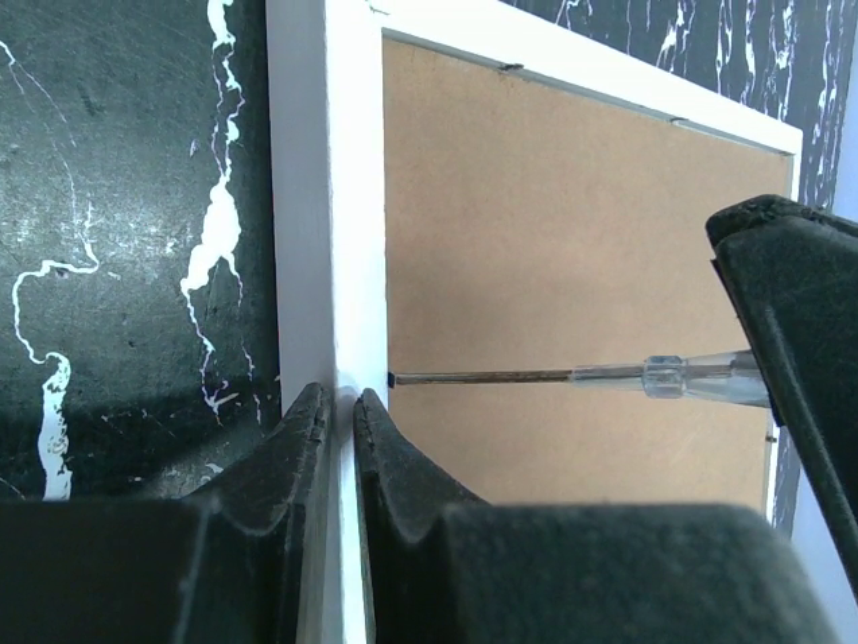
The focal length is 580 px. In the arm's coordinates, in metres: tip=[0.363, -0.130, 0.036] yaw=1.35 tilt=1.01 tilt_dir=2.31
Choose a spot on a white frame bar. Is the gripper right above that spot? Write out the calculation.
White frame bar: at (323, 33)
Going straight down, the gripper lands at: (287, 384)
Error right in the image ≈ -0.005 m (measured parallel to the ground, though from here the point appears right of the landing spot)
Error up in the image ≈ 0.088 m
Image right, in the arm's axes = (cos(yaw), sin(yaw)) = (cos(1.35), sin(1.35)) = (0.219, 0.976)
Image up, in the arm's axes = (-sin(yaw), cos(yaw)) = (-0.976, 0.219)
Move = error right × image right + error up × image up = -0.005 × (0.219, 0.976) + 0.088 × (-0.976, 0.219) = (-0.087, 0.014) m
Goal = tip + move = (0.363, -0.130) + (-0.087, 0.014) = (0.276, -0.116) m
Length of the move = √((-0.087)² + 0.014²) = 0.088 m
Lined up (within 0.02 m)? 0.088 ≥ 0.02, so no
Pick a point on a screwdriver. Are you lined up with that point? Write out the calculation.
Screwdriver: at (732, 373)
Going straight down, the gripper lands at: (287, 384)
Error right in the image ≈ 0.062 m
Error up in the image ≈ 0.008 m
Image right, in the arm's axes = (cos(yaw), sin(yaw)) = (cos(1.35), sin(1.35)) = (0.219, 0.976)
Image up, in the arm's axes = (-sin(yaw), cos(yaw)) = (-0.976, 0.219)
Move = error right × image right + error up × image up = 0.062 × (0.219, 0.976) + 0.008 × (-0.976, 0.219) = (0.006, 0.062) m
Goal = tip + move = (0.363, -0.130) + (0.006, 0.062) = (0.369, -0.068) m
Length of the move = √(0.006² + 0.062²) = 0.062 m
Lined up (within 0.02 m)? 0.062 ≥ 0.02, so no
